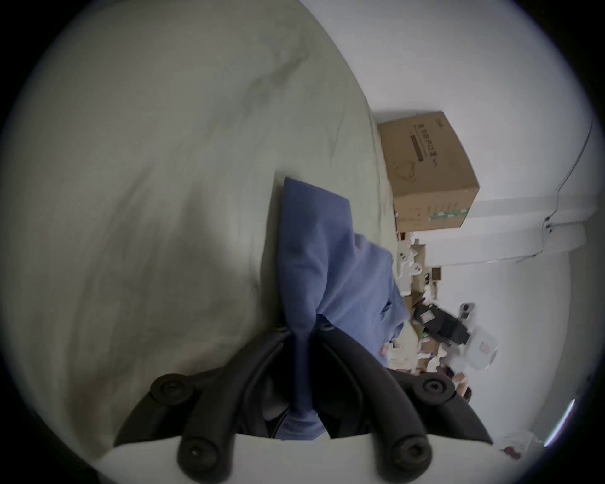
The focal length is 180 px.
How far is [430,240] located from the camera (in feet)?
8.28

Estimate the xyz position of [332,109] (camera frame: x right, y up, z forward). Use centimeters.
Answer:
(4.3, 19.2, 20.9)

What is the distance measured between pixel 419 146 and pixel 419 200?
0.33 metres

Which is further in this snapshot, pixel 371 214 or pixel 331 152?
pixel 371 214

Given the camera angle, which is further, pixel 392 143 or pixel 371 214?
pixel 392 143

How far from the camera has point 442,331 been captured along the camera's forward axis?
0.700ft

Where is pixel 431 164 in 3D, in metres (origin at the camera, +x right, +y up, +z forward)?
(0.674, 0.412, 0.724)

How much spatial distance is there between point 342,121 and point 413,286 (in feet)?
6.05

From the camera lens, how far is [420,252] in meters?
1.65

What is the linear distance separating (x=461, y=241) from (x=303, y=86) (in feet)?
10.95

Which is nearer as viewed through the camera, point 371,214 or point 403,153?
point 371,214

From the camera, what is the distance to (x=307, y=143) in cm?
14.3

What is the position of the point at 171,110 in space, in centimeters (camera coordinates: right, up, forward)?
(-5.7, 5.7, 4.9)

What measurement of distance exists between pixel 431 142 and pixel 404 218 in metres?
0.50

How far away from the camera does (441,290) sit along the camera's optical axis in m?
2.34

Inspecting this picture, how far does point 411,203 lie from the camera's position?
32.55 inches

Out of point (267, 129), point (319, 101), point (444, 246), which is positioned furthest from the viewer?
point (444, 246)

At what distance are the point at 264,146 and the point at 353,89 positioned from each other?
550 mm

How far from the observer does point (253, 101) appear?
0.294 ft

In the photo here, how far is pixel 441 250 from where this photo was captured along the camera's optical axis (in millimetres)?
2402

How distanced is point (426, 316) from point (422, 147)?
96.2 centimetres

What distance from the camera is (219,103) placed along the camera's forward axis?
0.07 meters

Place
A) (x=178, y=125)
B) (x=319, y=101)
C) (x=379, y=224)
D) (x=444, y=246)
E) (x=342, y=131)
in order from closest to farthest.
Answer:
1. (x=178, y=125)
2. (x=319, y=101)
3. (x=342, y=131)
4. (x=379, y=224)
5. (x=444, y=246)
